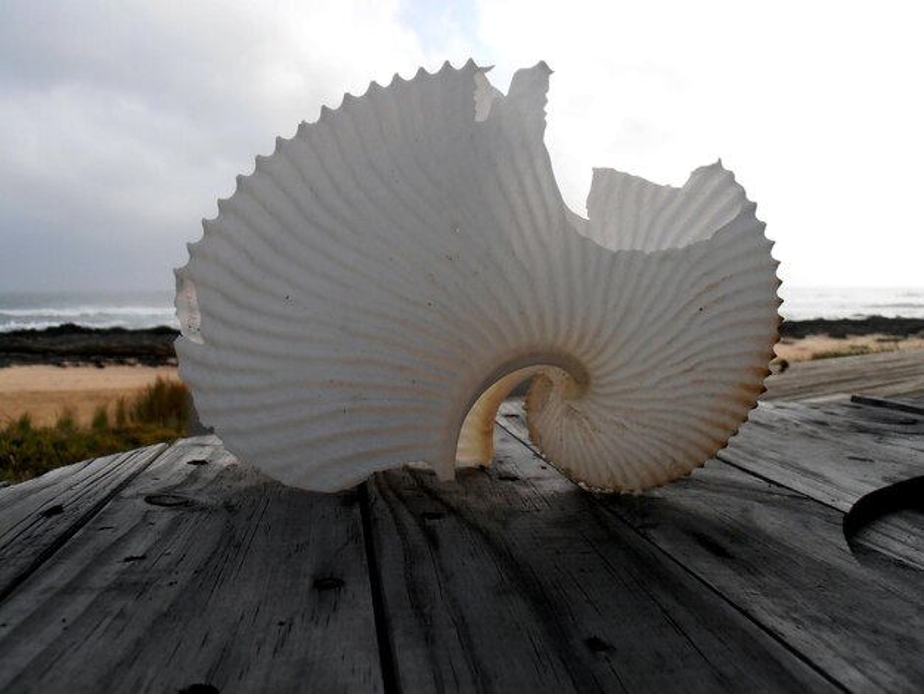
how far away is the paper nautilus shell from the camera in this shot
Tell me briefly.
31.7 centimetres from the camera.
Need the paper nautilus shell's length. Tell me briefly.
Estimated 16.0 centimetres.
